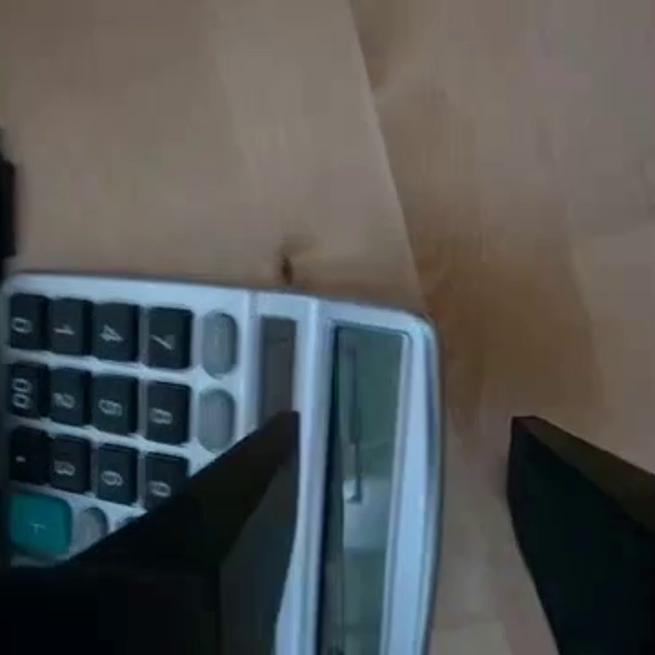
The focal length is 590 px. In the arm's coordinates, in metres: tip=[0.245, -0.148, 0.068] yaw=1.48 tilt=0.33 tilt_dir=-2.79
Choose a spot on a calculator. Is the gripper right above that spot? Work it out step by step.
Calculator: pixel (151, 366)
Where the gripper would land: (398, 408)
Offset right in the picture ≈ -0.074 m
Offset up in the picture ≈ 0.006 m
Picture right, in the arm's axes = (cos(yaw), sin(yaw)) = (cos(1.48), sin(1.48)) = (0.091, 0.996)
Picture up, in the arm's axes = (-sin(yaw), cos(yaw)) = (-0.996, 0.091)
Move = offset right * picture right + offset up * picture up = -0.074 * (0.091, 0.996) + 0.006 * (-0.996, 0.091) = (-0.013, -0.073) m
New position = tip + move = (0.245, -0.148) + (-0.013, -0.073) = (0.232, -0.221) m
Length of the move = sqrt((-0.013)^2 + (-0.073)^2) = 0.074 m
Lined up (within 0.02 m)? 0.074 >= 0.02, so no
